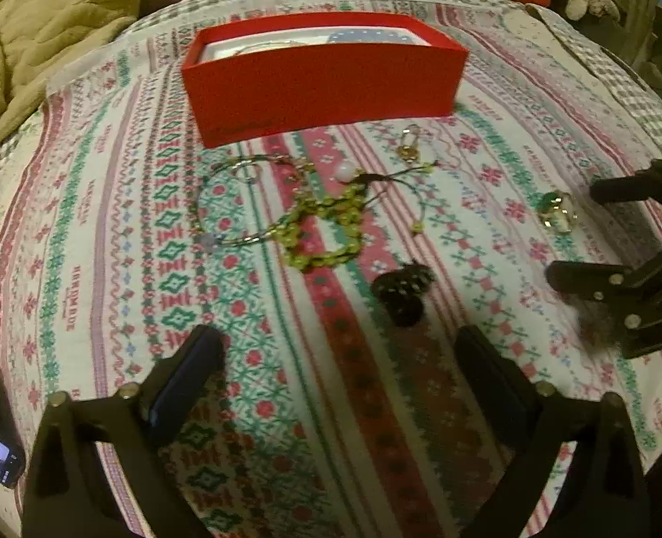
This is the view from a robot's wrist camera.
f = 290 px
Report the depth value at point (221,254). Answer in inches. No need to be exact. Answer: about 5 in
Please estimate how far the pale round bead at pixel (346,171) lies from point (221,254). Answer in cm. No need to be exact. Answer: about 8 cm
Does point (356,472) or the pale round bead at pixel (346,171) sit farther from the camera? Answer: the pale round bead at pixel (346,171)
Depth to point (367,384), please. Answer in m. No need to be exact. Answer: about 0.10 m
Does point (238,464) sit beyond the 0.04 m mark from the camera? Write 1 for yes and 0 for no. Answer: 1
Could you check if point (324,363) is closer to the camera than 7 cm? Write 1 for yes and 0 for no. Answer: 0
